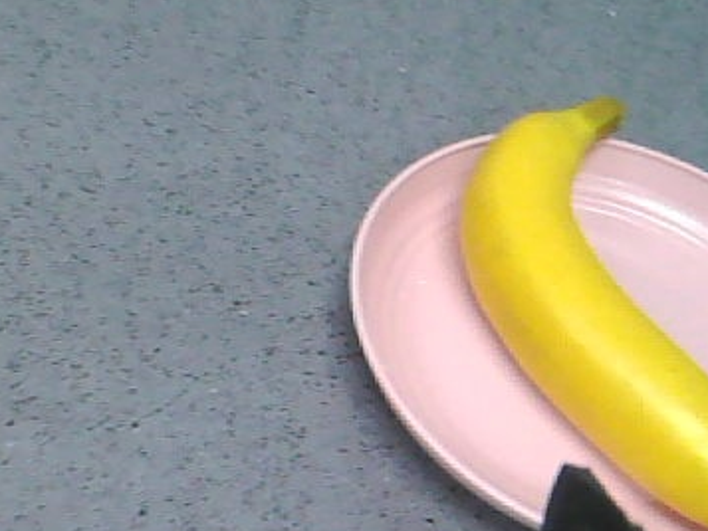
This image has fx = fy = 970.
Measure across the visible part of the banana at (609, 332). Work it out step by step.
Real size: about 16.7 cm
Edges: (513, 122), (695, 521)
Apparent size = sqrt((695 - 513)^2 + (521 - 122)^2) = 439 px
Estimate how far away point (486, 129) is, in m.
0.457
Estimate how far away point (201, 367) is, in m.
0.352
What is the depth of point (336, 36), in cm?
48.9
